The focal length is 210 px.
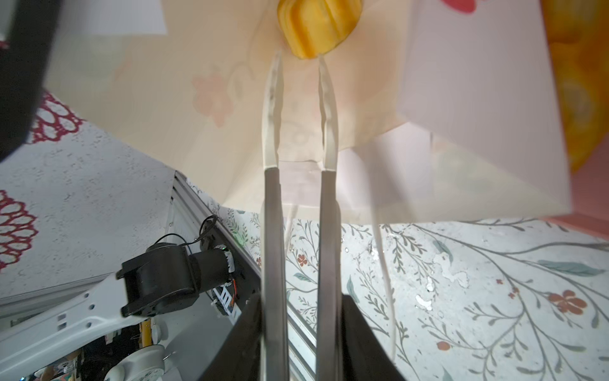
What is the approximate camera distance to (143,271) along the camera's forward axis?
28.5cm

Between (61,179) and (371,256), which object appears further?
(61,179)

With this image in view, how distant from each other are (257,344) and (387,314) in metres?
0.193

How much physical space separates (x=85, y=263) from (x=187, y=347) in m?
0.317

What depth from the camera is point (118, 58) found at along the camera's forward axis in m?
0.102

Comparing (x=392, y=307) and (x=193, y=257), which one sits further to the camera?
(x=193, y=257)

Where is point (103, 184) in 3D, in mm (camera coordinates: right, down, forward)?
(-453, -1, 481)

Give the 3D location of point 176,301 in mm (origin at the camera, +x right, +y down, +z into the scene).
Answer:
(-174, 150, 291)

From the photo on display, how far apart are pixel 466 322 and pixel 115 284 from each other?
393mm

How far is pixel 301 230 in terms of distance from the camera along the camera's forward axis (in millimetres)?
294

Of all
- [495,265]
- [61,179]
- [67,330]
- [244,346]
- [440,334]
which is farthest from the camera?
[61,179]

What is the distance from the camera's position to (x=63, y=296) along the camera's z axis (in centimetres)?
49.6

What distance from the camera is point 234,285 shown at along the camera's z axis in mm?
373

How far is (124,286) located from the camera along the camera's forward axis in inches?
10.82

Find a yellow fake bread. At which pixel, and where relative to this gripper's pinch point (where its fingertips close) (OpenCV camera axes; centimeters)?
(316, 23), offset (1.3, -17.9, 8.6)

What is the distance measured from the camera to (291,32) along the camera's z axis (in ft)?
0.613

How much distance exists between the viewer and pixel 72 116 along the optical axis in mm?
405
